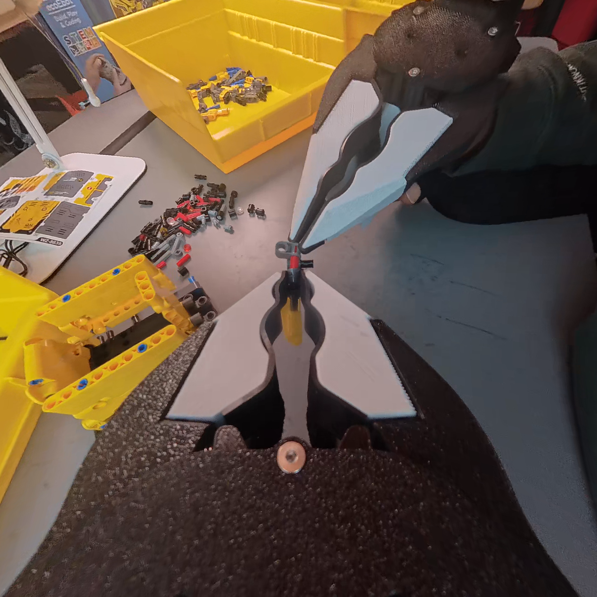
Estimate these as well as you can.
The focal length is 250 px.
[request] Can you tell how far the spot at (338, 260) is from the camera? Use millimetres. Just the number.
[reply] 239
[request] Which sits in front relative to the camera, the spot at (166, 361) or the spot at (263, 0)?
[reply] spot at (166, 361)
[request] Depth-wise, which is further back, the spot at (98, 207) or the spot at (473, 230)?
[reply] spot at (98, 207)
[request] Estimate how far from the lens the spot at (527, 414) is. Use millimetres. Just the number.
[reply] 162
[request] Camera-to-spot at (595, 321) range? Use millimetres. Just the number.
[reply] 169
